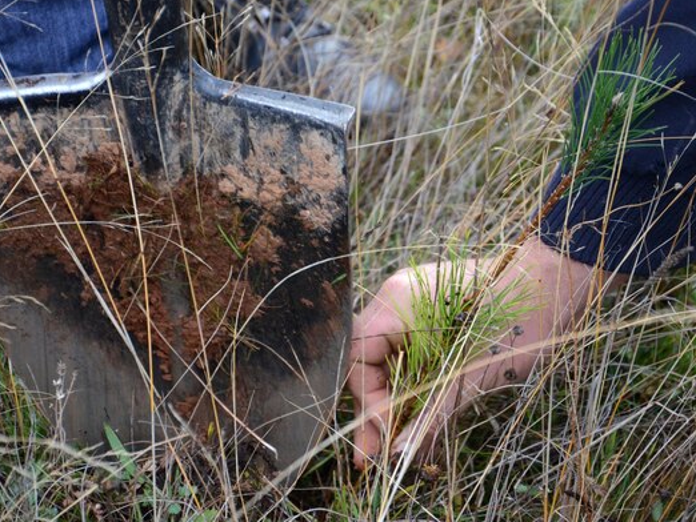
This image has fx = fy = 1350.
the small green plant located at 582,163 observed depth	639 millimeters
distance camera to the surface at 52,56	712 millimeters
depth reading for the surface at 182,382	740 millimeters
